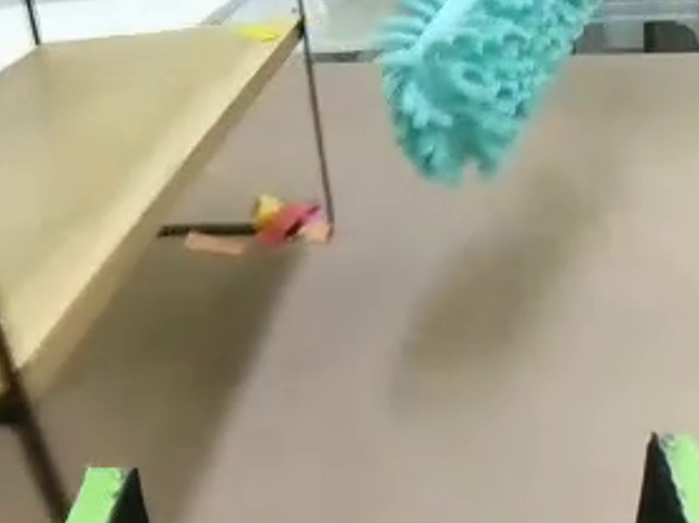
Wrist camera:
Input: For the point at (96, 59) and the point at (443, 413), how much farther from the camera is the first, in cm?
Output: Around 8.8 centimeters deeper.
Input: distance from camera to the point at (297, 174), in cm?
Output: Its depth is about 76.3 centimeters.
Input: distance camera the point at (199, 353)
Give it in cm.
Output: 55.2 centimeters or so.
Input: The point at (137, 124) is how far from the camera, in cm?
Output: About 45.2 centimeters.
